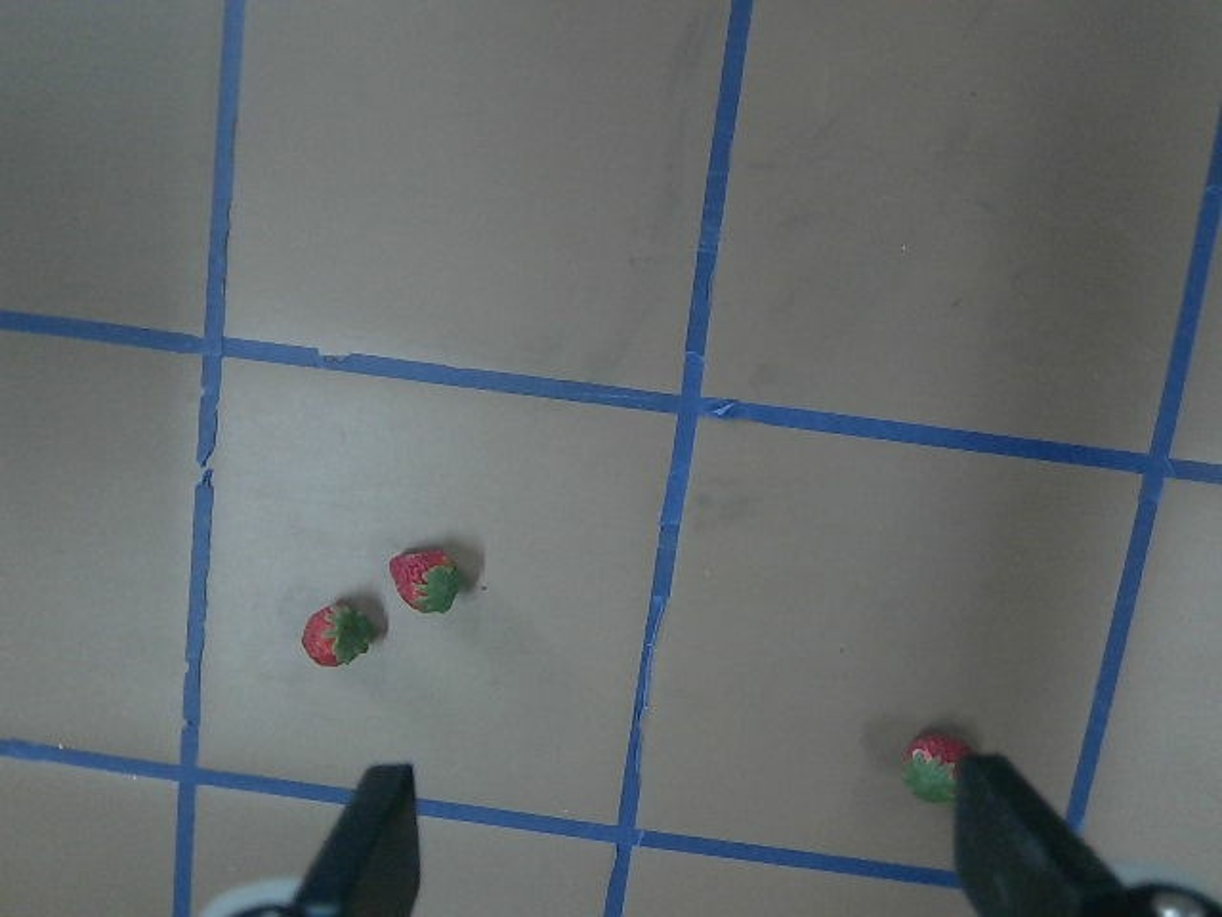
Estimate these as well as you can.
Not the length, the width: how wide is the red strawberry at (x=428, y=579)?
3.2 centimetres.
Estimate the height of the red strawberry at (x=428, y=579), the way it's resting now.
3.0 centimetres.
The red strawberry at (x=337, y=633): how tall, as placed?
3.0 centimetres.
